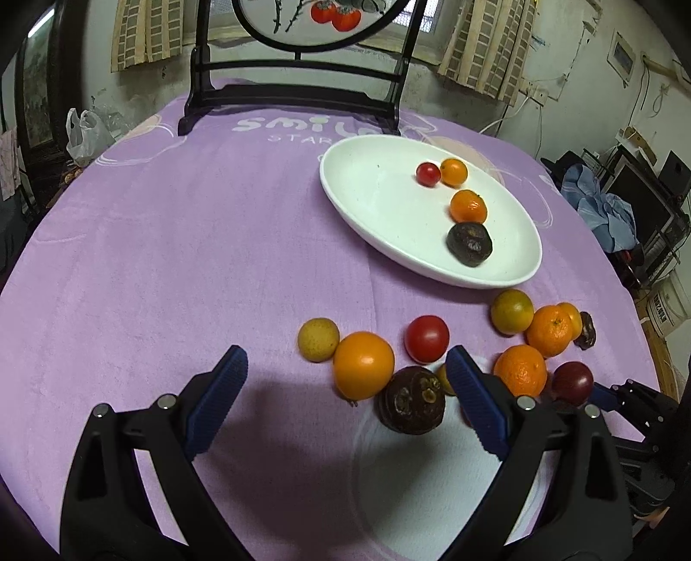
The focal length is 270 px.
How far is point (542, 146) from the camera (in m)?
0.958
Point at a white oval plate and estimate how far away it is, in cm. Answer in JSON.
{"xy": [368, 174], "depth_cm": 29.5}
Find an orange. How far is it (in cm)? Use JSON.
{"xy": [363, 359], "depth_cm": 13.2}
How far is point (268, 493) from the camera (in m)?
0.100
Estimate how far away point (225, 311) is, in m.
0.163
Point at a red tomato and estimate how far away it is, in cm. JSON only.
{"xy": [426, 339], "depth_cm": 15.4}
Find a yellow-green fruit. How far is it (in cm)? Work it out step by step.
Location: (318, 338)
Edges: (318, 318), (318, 362)
Span in pixels = 362 - 318 = 44 px
True span ≈ 2.6 cm
Distance = focal length × true span / span in pixels = 270 × 2.6 / 44 = 16.0 cm
